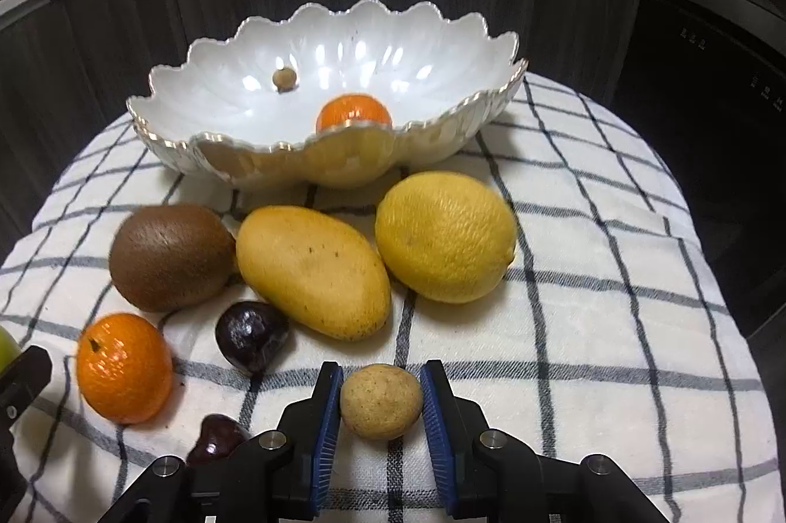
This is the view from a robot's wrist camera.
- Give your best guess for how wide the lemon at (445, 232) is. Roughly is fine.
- about 6 centimeters
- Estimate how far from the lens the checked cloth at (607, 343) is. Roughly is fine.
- about 15 centimeters
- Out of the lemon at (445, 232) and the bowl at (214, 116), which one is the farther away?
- the bowl
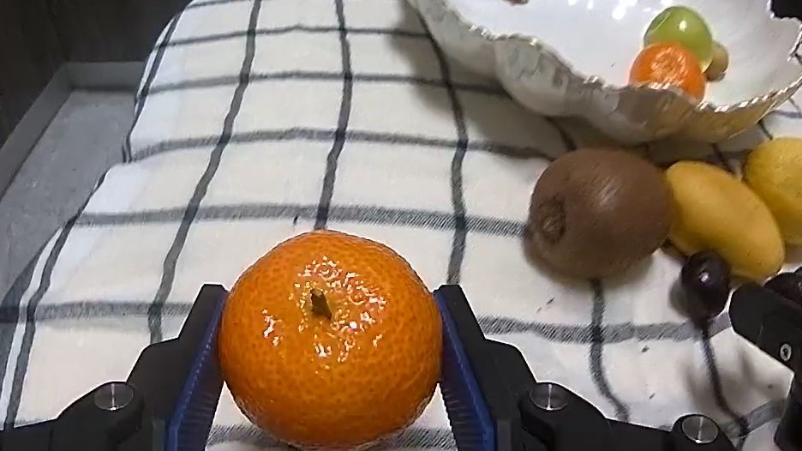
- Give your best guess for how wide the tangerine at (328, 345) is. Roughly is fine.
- about 4 centimeters
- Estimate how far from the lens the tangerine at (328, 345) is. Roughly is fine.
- about 9 centimeters
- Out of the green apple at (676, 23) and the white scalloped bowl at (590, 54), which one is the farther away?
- the white scalloped bowl
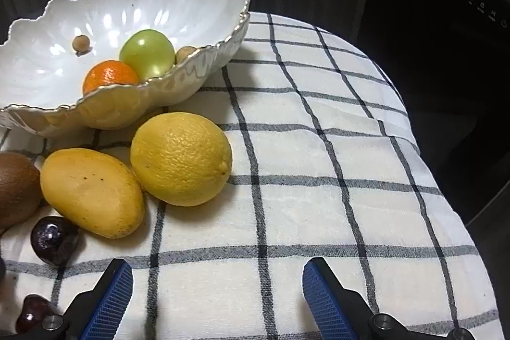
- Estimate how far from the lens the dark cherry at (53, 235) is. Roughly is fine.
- about 15 centimeters
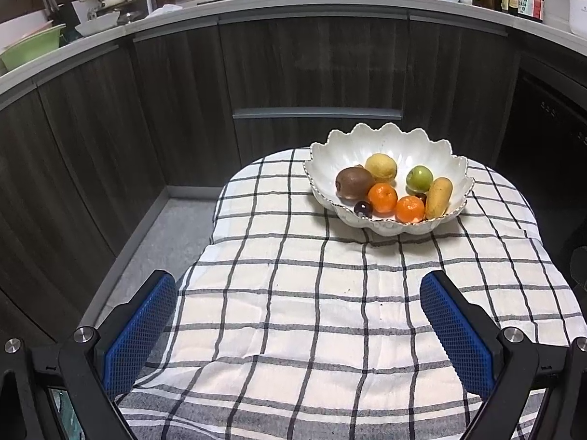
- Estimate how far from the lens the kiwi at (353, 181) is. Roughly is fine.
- about 47 centimeters
